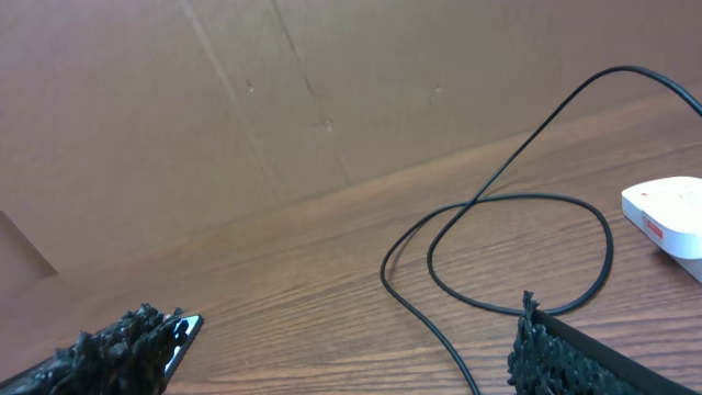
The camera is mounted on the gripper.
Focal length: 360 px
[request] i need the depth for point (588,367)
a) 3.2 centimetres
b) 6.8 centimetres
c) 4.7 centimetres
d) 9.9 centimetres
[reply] b) 6.8 centimetres
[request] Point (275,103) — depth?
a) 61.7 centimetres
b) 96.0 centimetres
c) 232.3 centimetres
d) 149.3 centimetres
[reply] a) 61.7 centimetres
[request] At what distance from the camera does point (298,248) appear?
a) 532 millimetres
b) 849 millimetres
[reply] a) 532 millimetres
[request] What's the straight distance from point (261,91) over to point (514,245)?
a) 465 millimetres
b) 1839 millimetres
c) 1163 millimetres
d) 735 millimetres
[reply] a) 465 millimetres
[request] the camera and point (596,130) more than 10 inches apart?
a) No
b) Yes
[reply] b) Yes
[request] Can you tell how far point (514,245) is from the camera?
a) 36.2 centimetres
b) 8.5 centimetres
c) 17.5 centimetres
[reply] a) 36.2 centimetres
